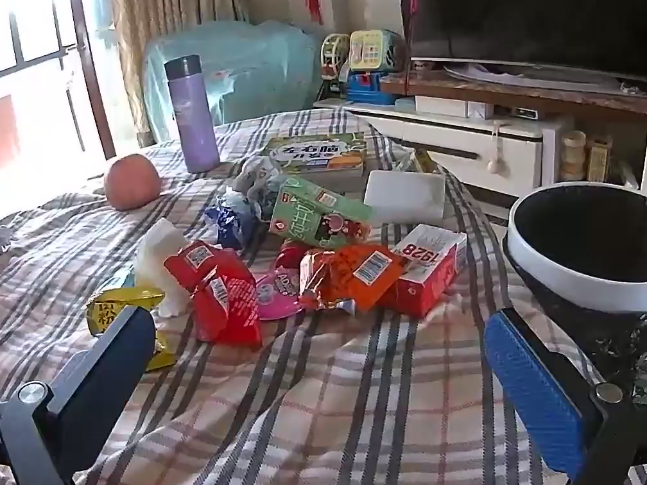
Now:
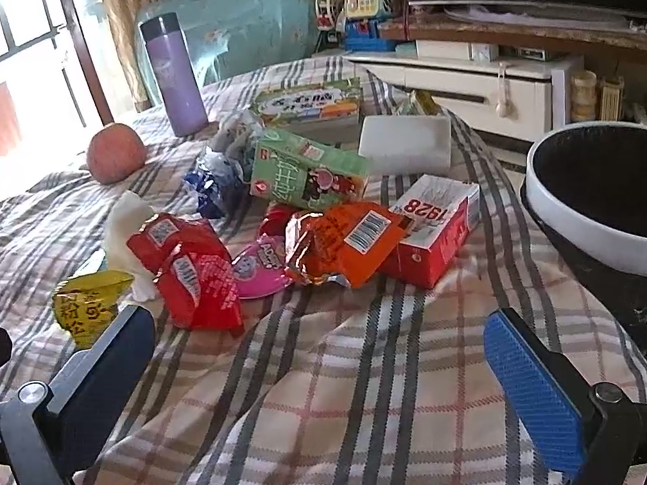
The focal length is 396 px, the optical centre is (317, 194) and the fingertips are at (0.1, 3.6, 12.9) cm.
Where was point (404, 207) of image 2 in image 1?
[402, 250]
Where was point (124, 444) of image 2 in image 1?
[157, 434]
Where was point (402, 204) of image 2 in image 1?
[401, 247]
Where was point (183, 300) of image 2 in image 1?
[212, 315]
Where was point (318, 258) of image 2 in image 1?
[332, 287]
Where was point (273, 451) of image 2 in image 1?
[289, 442]
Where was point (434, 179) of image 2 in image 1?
[429, 228]
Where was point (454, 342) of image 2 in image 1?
[441, 360]
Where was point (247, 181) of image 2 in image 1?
[265, 220]
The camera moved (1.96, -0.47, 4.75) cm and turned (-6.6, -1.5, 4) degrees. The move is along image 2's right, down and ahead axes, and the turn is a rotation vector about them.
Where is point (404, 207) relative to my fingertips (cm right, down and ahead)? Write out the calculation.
Same point in image 1: (402, 250)
Lens distortion: too large to triangulate
Depth ~ 26.2 cm
Right of the camera = (x - centre x) * depth / focal length = (404 - 317) * 26.2 / 396 = 5.8 cm
Down from the camera = (y - centre y) * depth / focal length = (207 - 194) * 26.2 / 396 = 0.9 cm
From the fingertips = (right, down, depth) - fingertips = (5.8, 0.9, 26.2) - (0.1, 3.6, 12.9) = (5.7, -2.7, 13.3) cm
Is that point where the fingertips would close? no
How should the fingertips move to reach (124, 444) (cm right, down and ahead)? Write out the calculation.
Same point in image 1: (157, 434)
Lens distortion: too large to triangulate
Depth ~ 16.3 cm
Right of the camera ~ -10.4 cm
Down from the camera ~ 13.5 cm
From the fingertips = (right, down, depth) - fingertips = (-10.4, 13.5, 16.3) - (0.1, 3.6, 12.9) = (-10.5, 9.9, 3.4) cm
Is that point where the fingertips would close? no
